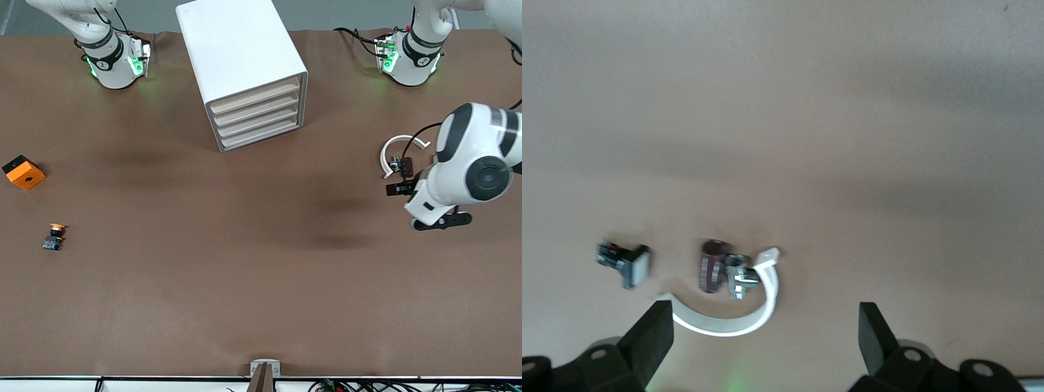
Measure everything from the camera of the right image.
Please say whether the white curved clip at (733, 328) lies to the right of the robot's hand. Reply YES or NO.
NO
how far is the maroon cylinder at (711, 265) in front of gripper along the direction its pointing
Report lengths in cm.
around 20.0 cm
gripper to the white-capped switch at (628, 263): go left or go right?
left
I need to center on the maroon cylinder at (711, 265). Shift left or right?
left
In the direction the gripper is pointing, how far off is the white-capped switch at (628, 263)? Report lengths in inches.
around 8.3 in
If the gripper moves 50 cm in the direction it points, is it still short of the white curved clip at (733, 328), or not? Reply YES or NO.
NO
